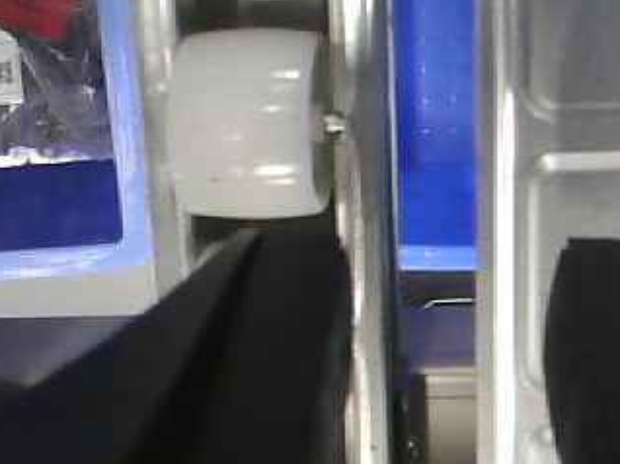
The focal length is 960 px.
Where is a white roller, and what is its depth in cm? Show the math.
Position in the image: (246, 112)
Opposite edges: (249, 30), (249, 217)
Span in the image = 217 - 30 = 187 px
Real span ≈ 3.0 cm
Depth = focal length × real span / span in the image = 960 × 3.0 / 187 = 15.4 cm
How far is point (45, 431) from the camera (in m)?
0.072
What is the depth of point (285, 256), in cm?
10.9
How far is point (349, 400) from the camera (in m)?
0.172
